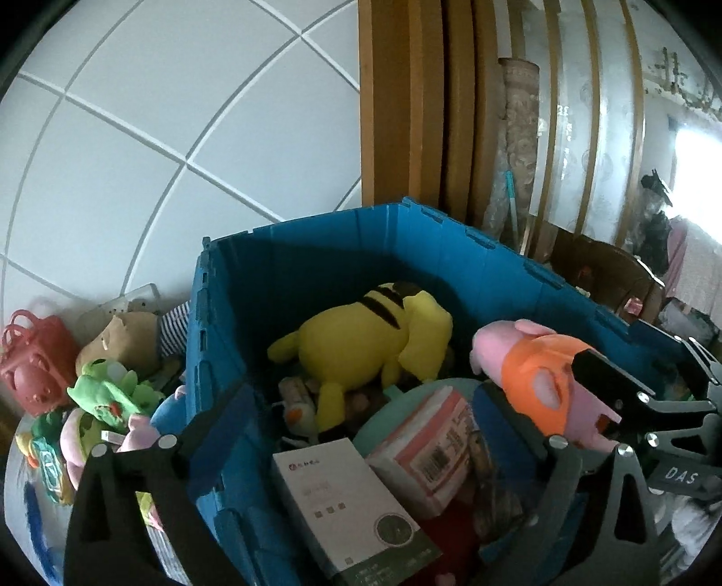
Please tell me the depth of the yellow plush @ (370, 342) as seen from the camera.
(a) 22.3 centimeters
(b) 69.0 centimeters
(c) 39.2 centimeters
c
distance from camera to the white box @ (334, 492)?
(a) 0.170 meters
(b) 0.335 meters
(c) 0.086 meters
a
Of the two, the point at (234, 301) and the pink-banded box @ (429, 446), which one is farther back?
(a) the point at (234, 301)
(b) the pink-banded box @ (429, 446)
a
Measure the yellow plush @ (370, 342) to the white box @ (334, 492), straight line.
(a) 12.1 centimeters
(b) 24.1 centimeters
b
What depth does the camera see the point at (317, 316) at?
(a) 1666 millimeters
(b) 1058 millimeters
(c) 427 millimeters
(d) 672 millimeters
c
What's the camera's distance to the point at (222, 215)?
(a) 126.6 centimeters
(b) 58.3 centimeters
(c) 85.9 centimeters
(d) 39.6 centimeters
b
